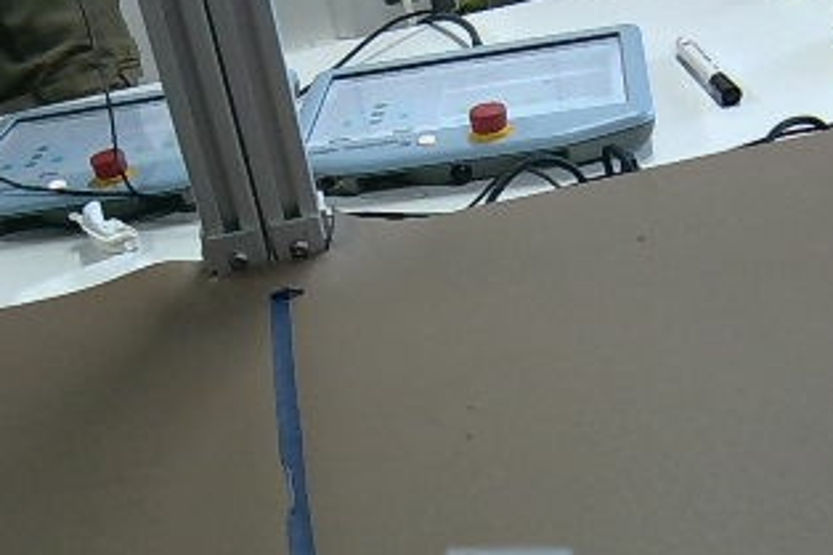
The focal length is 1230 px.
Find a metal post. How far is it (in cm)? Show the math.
Position in the image: (208, 27)
Opposite edges: (151, 49), (274, 16)
Span in pixels = √((274 − 151)² + (49 − 16)²) = 127 px
Actual span ≈ 6.1 cm
Depth = focal length × actual span ÷ span in pixels = 1230 × 6.1 ÷ 127 = 59.1 cm
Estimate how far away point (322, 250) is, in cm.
66.0
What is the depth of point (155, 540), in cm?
48.8
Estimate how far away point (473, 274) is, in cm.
62.0
